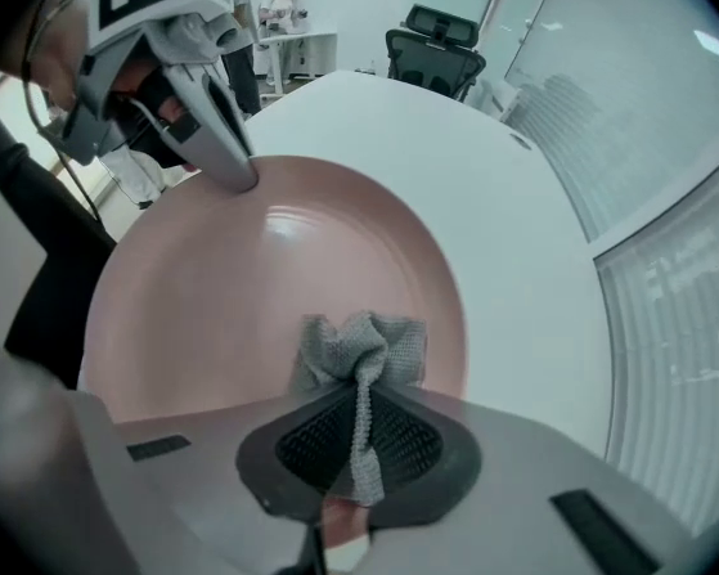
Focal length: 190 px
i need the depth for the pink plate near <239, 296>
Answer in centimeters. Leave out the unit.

12.0

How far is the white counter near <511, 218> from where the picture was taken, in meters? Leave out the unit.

0.192

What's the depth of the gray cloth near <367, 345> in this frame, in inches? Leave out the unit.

4.3

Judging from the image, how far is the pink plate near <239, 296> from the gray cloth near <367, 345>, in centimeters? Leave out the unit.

8.9

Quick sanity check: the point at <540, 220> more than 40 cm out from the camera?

no

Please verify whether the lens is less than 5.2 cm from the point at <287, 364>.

no

